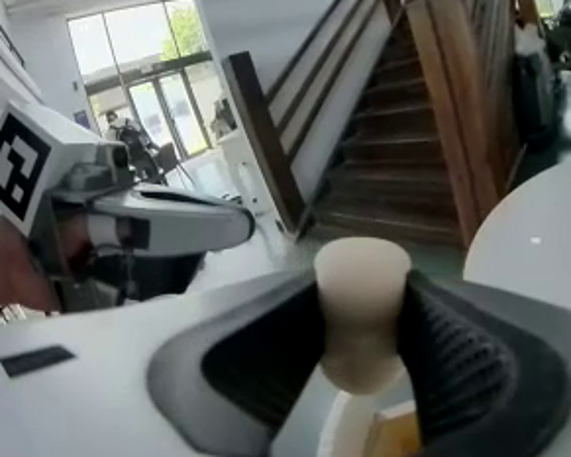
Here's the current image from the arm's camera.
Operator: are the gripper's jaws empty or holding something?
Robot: they're holding a small cream-coloured object between them.
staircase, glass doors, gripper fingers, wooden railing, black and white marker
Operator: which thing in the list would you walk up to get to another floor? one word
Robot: staircase
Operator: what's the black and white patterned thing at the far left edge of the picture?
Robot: a square printed marker
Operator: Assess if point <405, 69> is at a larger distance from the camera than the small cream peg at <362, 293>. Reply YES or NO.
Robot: YES
